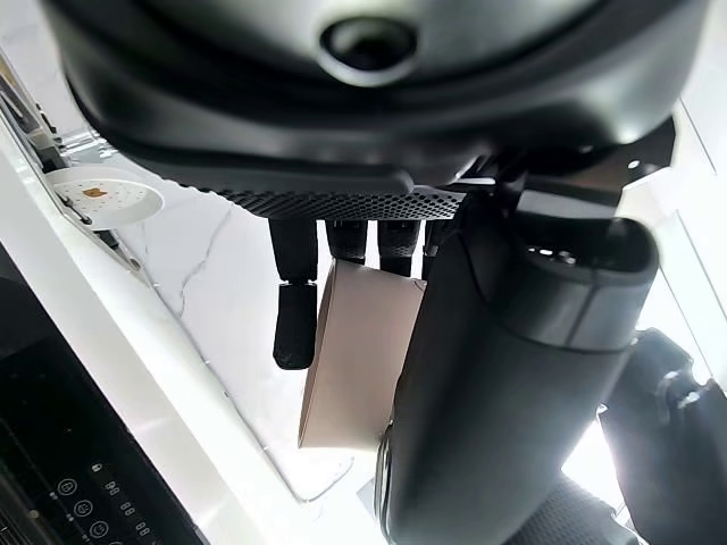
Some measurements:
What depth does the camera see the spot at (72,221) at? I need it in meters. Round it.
0.33 meters
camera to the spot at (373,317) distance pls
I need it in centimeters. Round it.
14 centimeters
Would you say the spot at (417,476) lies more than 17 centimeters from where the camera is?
No
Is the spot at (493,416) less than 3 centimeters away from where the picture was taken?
No
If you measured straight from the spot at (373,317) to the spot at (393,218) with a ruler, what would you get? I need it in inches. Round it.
2 inches
